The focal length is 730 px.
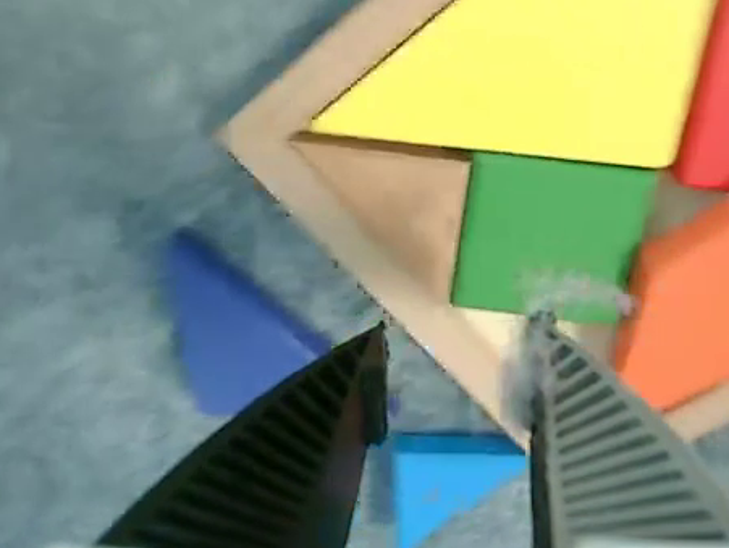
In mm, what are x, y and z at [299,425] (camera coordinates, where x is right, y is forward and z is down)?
(-9, 105, 21)

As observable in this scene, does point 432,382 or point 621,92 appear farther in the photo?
point 432,382

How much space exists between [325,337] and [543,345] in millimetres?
71

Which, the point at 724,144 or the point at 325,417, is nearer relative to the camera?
the point at 325,417

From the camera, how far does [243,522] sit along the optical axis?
9.0 centimetres

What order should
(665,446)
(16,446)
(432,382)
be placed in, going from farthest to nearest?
(16,446) > (432,382) > (665,446)

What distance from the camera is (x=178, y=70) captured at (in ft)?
0.475

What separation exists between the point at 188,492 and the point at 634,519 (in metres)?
0.052

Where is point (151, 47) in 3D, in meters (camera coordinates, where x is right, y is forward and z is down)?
(-0.041, 0.143, -0.044)

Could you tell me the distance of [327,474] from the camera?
0.331 ft

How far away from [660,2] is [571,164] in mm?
32

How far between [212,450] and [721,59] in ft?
0.345

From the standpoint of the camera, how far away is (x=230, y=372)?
16.9 cm

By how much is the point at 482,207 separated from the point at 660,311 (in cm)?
4.1

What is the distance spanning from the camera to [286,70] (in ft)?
0.467

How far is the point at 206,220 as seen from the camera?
0.160 metres

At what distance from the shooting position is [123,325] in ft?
0.579

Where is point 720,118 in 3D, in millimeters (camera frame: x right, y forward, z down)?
(64, 128, -28)

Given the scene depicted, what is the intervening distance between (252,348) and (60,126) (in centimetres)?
6.1

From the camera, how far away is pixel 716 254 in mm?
132

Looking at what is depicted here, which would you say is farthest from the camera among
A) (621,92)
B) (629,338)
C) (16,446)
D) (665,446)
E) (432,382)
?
(16,446)

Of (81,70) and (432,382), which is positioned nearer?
(81,70)

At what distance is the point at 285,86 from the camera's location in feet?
0.443
